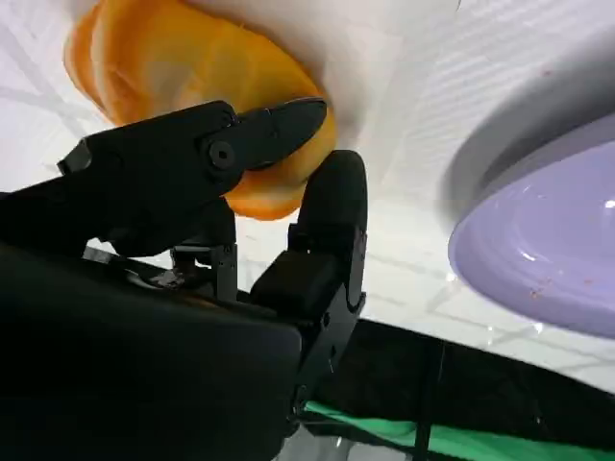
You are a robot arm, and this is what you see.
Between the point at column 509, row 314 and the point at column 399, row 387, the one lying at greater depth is the point at column 399, row 387.
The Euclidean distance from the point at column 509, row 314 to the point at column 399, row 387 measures 520 millimetres.
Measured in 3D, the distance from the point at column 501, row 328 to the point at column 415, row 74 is 294 millimetres.
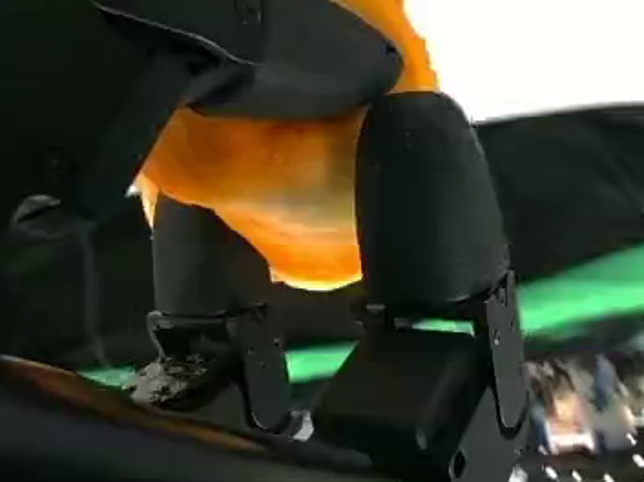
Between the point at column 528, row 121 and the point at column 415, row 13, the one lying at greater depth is the point at column 528, row 121.
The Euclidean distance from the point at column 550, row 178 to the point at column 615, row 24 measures 522 millimetres.
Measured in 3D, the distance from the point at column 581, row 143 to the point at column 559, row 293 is 197 millimetres.
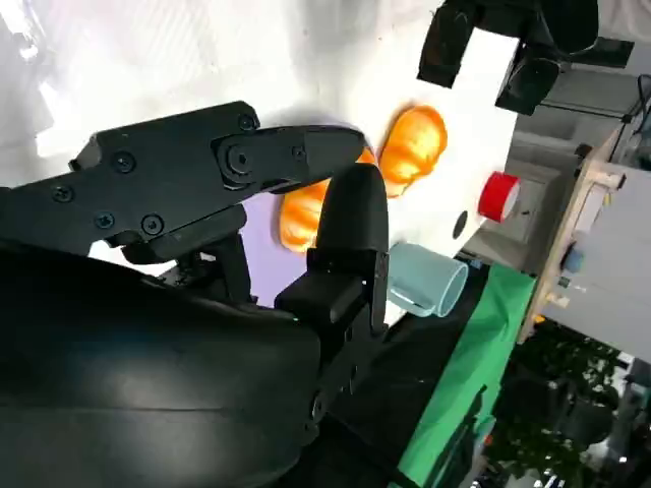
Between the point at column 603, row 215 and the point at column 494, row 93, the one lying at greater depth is the point at column 603, row 215.
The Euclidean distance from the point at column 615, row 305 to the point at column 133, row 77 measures 2589 millimetres.
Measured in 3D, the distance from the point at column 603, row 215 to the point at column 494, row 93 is 1618 millimetres.
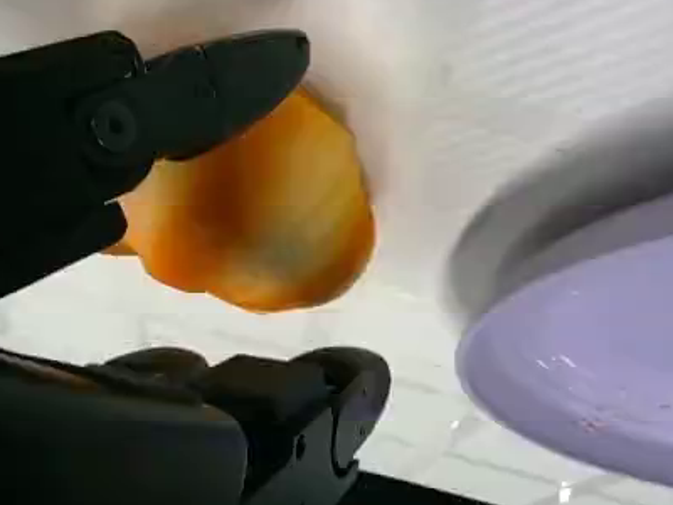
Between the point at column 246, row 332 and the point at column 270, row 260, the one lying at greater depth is the point at column 246, row 332.
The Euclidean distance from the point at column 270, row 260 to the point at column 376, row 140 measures 44 millimetres.
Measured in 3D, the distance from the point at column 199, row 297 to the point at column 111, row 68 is 205 millimetres.
